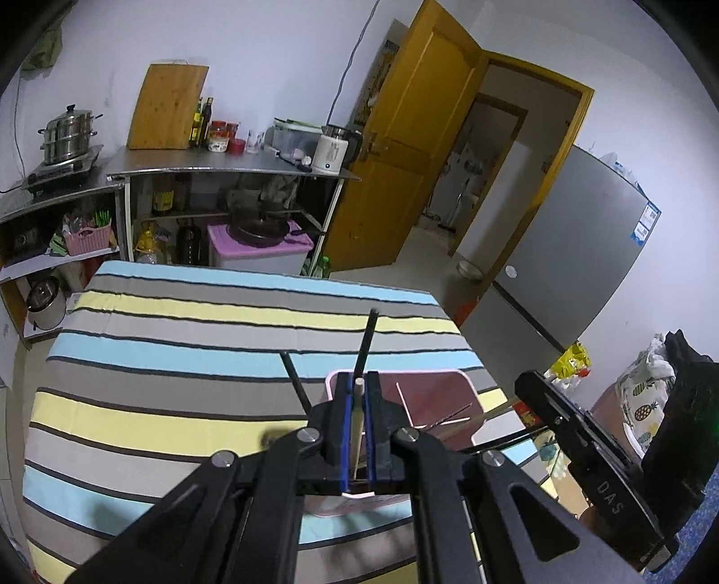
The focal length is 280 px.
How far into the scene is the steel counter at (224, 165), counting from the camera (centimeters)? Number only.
89.7

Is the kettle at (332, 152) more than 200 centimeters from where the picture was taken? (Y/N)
N

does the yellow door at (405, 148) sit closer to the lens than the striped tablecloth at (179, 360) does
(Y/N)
N

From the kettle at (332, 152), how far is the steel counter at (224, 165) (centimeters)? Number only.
50.0

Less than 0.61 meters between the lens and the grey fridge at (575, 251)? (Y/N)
N

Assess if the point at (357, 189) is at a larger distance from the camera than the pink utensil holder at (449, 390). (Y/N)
Y

